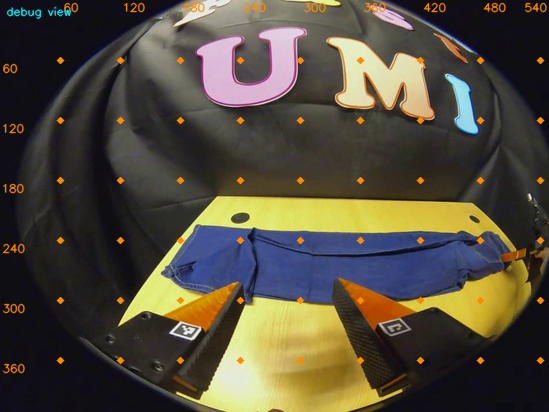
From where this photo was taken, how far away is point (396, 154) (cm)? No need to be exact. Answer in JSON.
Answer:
{"result_cm": 44}
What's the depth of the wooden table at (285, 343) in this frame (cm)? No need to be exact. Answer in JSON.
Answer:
{"result_cm": 20}
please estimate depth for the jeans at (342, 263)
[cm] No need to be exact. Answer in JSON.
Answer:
{"result_cm": 33}
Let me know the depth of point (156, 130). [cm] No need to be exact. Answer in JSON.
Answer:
{"result_cm": 48}
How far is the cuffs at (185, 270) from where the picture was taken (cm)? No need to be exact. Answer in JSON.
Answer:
{"result_cm": 32}
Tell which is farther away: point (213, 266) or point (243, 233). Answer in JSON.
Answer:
{"result": "point (243, 233)"}
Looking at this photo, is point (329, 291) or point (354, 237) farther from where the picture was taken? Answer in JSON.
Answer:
{"result": "point (354, 237)"}
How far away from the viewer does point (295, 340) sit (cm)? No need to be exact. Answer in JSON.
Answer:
{"result_cm": 20}
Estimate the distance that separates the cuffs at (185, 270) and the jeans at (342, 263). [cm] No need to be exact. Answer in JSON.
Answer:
{"result_cm": 32}
